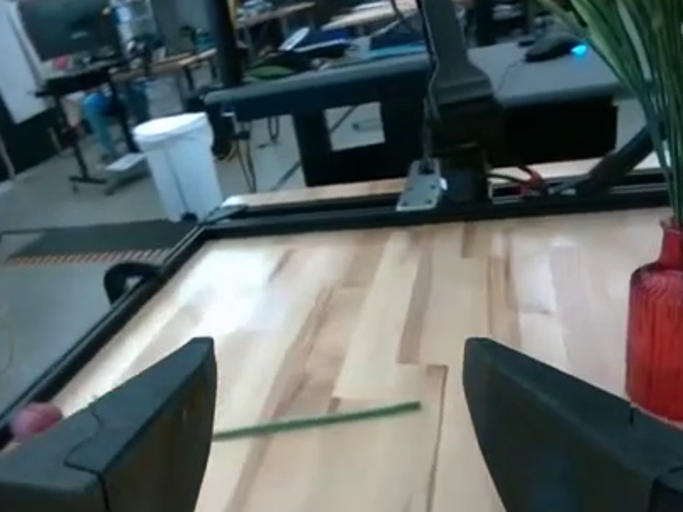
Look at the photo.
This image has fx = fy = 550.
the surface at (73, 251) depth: 3.25 metres
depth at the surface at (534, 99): 0.93 metres
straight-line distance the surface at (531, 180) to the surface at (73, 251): 3.17 metres
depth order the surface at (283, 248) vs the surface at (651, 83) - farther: the surface at (283, 248)
